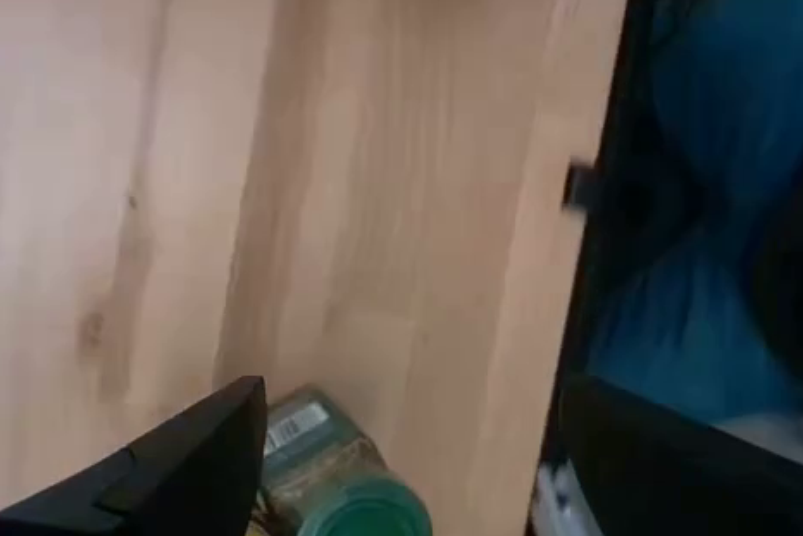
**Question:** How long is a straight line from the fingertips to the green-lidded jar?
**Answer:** It's 0.068m.

